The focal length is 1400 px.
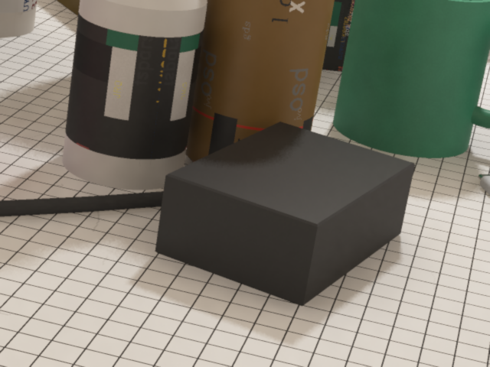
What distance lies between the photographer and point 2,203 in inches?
22.90

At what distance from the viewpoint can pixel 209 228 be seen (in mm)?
558

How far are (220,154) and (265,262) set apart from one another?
6.3cm

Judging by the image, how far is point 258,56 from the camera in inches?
25.00

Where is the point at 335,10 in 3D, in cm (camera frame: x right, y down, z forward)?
(5.6, -10.7, 85.8)

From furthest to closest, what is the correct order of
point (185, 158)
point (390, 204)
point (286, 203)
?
point (185, 158) > point (390, 204) > point (286, 203)

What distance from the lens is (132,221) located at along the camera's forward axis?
0.60 meters

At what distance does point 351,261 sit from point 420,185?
13.0 cm

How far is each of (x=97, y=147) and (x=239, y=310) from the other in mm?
131

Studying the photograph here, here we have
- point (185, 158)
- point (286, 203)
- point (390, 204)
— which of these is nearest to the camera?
point (286, 203)

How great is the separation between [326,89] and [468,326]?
11.97 inches

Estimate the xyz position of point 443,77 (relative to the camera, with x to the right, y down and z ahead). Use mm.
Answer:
(103, -55, 725)

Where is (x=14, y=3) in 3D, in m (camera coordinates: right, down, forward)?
(-0.137, -0.107, 0.829)

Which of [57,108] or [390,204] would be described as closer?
[390,204]

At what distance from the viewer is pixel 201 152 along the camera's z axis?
66.0 cm

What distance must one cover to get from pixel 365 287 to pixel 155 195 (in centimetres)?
10.6

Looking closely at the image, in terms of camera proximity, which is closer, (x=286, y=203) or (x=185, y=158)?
(x=286, y=203)

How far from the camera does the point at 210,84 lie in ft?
2.13

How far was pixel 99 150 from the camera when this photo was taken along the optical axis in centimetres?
63.0

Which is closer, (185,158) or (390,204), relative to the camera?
(390,204)

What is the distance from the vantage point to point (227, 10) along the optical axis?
0.64 metres

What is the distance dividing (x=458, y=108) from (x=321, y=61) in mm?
112

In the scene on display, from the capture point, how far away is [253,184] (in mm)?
565
